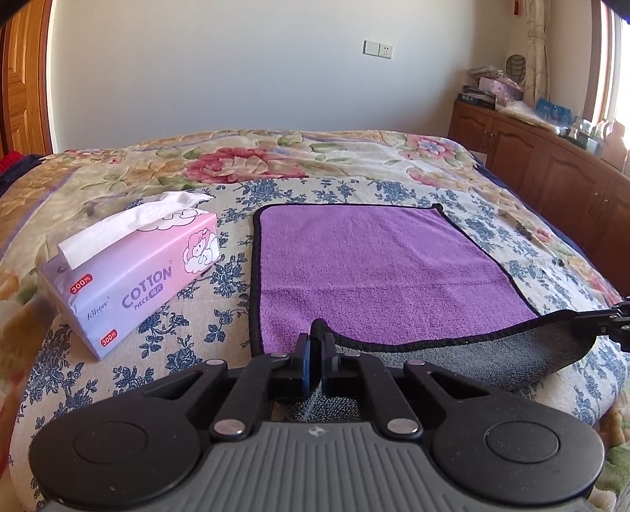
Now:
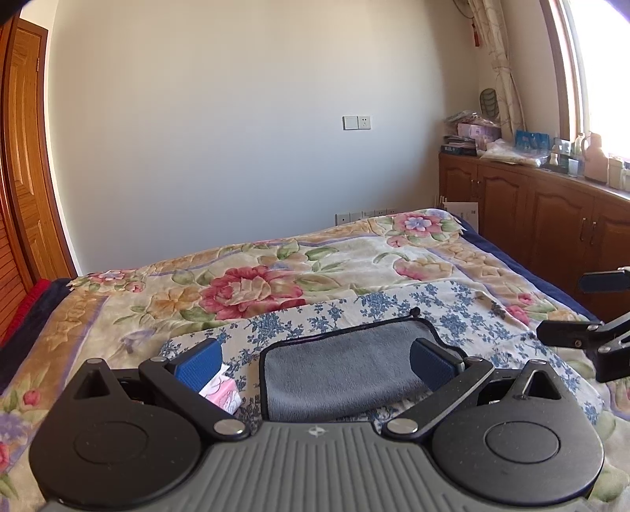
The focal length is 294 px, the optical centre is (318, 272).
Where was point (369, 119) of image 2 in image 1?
[391, 49]
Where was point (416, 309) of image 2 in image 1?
[439, 205]
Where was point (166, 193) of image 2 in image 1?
[164, 87]
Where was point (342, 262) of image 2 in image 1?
[350, 158]
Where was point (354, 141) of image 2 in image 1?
[371, 67]
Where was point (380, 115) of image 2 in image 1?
[404, 48]
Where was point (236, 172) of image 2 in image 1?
[242, 74]
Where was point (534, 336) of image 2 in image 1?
[563, 264]
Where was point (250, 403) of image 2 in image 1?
[231, 261]
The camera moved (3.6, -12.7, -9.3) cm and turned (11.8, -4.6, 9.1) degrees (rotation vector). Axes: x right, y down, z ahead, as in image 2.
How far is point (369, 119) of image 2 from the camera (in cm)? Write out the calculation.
Same point in image 1: (391, 49)
Lens distortion: too large to triangulate
Depth by eye ≈ 159.5 cm
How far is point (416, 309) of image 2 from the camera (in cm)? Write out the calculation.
Same point in image 1: (439, 205)
Lens distortion: too large to triangulate
Depth by eye ≈ 55.7 cm
